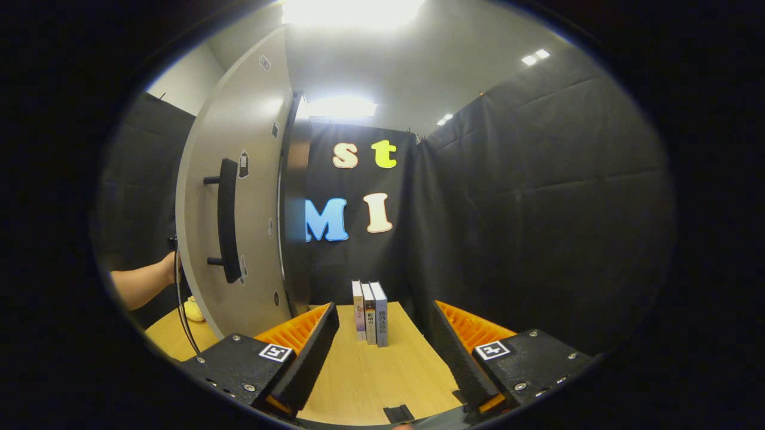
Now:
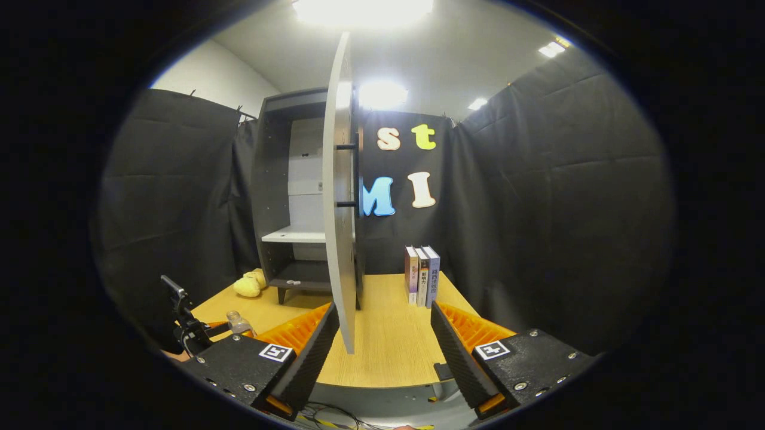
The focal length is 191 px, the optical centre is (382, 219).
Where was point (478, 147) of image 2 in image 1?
[442, 165]
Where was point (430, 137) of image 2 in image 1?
[391, 154]
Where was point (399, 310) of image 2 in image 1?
[347, 348]
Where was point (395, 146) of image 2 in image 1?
[352, 163]
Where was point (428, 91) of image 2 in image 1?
[397, 103]
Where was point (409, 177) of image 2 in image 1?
[364, 198]
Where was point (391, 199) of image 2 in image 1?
[344, 223]
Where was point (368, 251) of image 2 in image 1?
[314, 278]
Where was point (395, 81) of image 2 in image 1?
[363, 91]
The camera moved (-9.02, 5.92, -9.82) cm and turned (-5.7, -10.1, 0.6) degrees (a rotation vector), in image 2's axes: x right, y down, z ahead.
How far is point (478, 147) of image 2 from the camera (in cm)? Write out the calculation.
Match in image 1: (442, 165)
Lens distortion: too large to triangulate
Estimated depth: about 103.0 cm
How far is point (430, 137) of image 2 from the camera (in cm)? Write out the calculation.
Match in image 1: (391, 154)
Lens distortion: too large to triangulate
Estimated depth: about 133.1 cm
